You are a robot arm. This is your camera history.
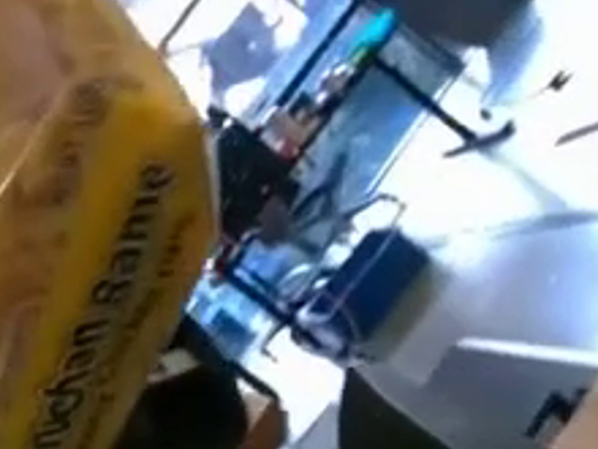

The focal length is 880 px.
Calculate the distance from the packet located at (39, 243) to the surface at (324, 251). 4.92 meters
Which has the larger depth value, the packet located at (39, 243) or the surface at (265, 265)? the surface at (265, 265)
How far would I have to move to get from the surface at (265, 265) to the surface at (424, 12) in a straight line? 1.62 meters
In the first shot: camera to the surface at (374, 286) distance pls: 4.92 meters
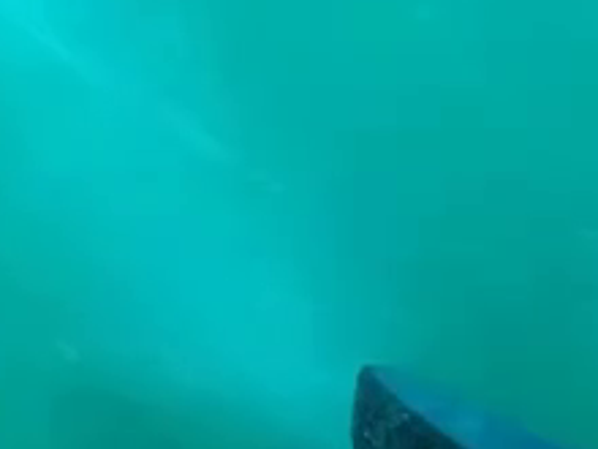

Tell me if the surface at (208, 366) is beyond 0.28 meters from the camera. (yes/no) no
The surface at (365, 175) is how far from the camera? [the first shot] 5.36 meters
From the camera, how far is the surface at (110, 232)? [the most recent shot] 0.13 meters
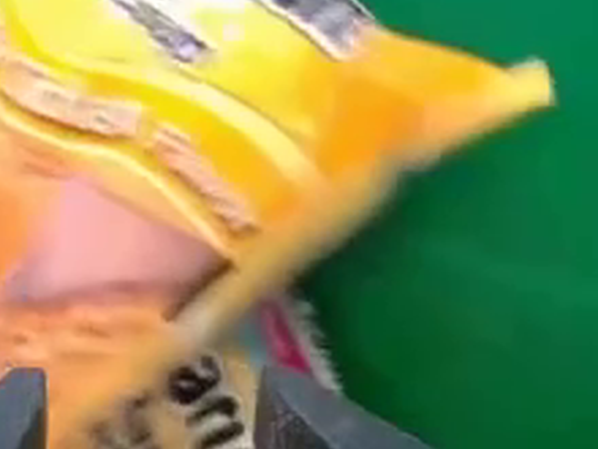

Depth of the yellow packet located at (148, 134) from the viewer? 0.16 meters
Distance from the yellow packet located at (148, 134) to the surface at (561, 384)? 0.08 meters
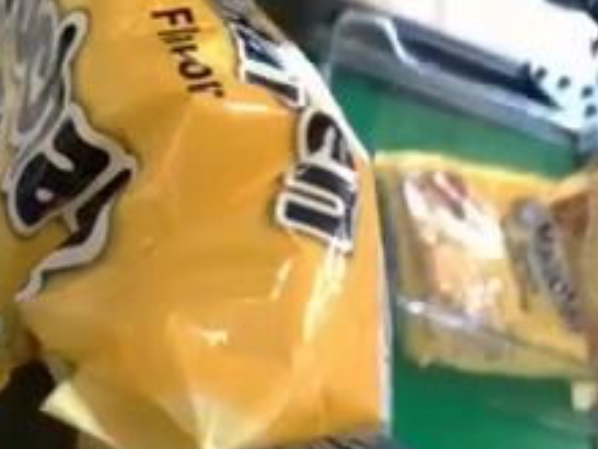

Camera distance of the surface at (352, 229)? 0.09 meters
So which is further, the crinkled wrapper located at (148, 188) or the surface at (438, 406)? the surface at (438, 406)
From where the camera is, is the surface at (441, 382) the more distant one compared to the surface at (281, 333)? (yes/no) yes
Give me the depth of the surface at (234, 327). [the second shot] 0.12 meters
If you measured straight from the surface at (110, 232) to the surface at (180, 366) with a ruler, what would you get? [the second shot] 0.02 meters
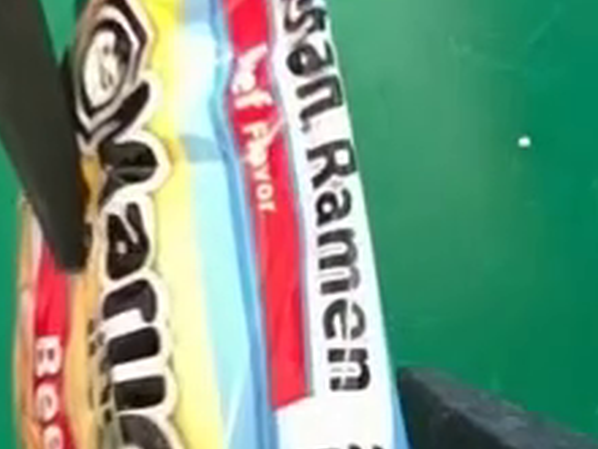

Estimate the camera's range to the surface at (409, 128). 0.28 meters
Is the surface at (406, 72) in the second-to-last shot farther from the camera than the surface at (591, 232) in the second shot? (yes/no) yes
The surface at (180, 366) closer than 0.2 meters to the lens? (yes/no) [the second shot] yes
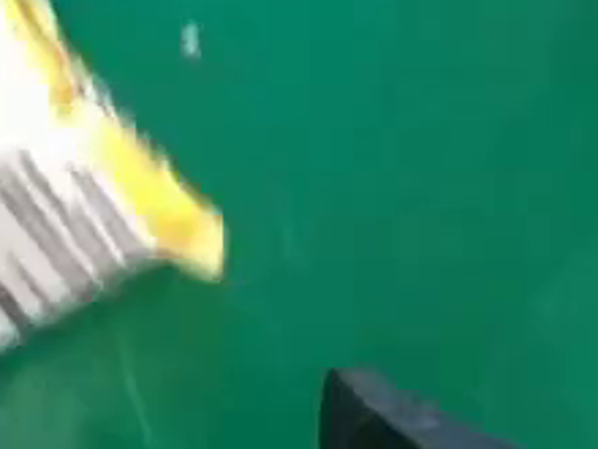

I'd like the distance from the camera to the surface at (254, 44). 0.19 meters
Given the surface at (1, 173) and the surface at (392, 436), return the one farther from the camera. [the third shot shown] the surface at (1, 173)
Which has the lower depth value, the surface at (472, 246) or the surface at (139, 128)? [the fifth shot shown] the surface at (139, 128)
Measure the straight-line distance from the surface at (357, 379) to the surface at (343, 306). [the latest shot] 0.07 meters
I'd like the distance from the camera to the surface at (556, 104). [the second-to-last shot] 0.26 meters
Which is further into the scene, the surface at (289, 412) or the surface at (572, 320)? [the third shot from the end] the surface at (572, 320)
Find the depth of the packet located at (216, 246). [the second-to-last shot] 0.10 meters
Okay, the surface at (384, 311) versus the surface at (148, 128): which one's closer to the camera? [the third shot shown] the surface at (148, 128)
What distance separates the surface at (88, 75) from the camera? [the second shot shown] 0.13 meters
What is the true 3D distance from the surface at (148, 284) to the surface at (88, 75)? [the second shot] 0.03 meters
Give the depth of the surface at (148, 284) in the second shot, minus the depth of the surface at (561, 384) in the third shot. -0.04 meters
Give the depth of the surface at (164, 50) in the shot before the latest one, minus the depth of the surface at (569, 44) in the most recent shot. -0.09 meters
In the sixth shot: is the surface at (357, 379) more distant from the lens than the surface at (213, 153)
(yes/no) no
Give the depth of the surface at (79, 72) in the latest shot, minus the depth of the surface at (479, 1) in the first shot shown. -4.99 meters
